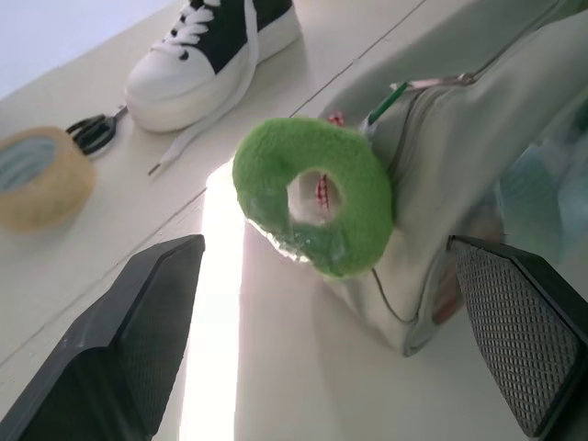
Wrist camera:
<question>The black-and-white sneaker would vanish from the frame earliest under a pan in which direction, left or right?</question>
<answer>Right.</answer>
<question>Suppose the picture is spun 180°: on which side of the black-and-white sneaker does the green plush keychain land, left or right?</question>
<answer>Left.</answer>
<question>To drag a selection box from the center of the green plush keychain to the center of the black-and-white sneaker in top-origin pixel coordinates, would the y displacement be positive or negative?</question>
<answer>Negative.</answer>
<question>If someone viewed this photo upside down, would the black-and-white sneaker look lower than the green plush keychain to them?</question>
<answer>Yes.</answer>
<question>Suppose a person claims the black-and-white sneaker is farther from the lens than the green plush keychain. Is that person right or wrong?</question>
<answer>Right.</answer>
